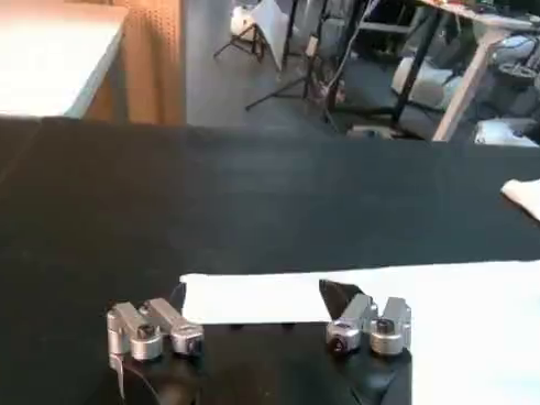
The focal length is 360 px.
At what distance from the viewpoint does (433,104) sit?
2745mm

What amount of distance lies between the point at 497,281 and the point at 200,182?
0.274 m

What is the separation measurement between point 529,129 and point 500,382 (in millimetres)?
2280

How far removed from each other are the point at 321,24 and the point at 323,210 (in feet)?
6.596

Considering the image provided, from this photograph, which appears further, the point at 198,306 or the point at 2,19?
the point at 2,19

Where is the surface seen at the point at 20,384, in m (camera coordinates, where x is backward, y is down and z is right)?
(-0.189, 0.102, -0.140)

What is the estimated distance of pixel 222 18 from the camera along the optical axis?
4212 millimetres

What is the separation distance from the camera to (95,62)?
0.568 m

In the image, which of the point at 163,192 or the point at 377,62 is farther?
the point at 377,62

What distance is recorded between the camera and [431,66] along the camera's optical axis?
9.002 ft

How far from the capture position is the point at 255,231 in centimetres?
31.7

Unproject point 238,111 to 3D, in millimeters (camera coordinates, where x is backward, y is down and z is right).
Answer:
(-2325, -580, -209)

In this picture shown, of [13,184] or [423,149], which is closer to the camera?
[13,184]

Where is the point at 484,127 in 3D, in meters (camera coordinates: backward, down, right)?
(-2.036, -0.402, 1.141)

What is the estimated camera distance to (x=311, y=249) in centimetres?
31.2

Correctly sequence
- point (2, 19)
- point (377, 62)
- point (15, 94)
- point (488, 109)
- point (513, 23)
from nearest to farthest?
1. point (15, 94)
2. point (2, 19)
3. point (513, 23)
4. point (488, 109)
5. point (377, 62)

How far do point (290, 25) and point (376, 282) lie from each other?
314.0cm

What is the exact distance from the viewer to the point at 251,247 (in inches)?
11.90

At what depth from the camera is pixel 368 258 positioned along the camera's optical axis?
1.036ft

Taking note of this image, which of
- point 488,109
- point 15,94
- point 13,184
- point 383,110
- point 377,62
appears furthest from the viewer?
point 377,62

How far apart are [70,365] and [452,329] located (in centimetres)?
25.7

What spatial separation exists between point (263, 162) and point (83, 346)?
10.04 inches

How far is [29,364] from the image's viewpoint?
0.650 feet
